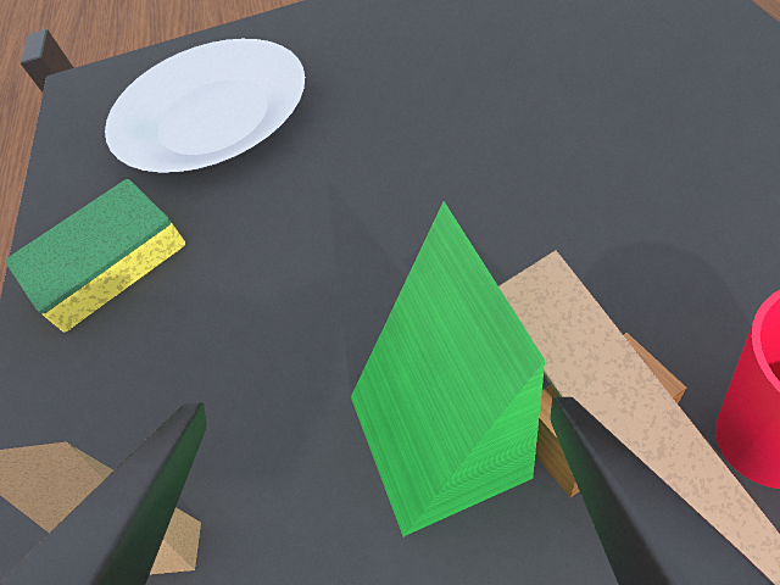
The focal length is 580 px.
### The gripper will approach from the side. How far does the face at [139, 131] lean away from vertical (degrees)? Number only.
65

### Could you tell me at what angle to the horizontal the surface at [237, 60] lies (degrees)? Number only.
26

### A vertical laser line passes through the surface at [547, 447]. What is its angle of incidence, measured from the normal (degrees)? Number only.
90

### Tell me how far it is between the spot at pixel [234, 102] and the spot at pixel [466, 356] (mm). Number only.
389

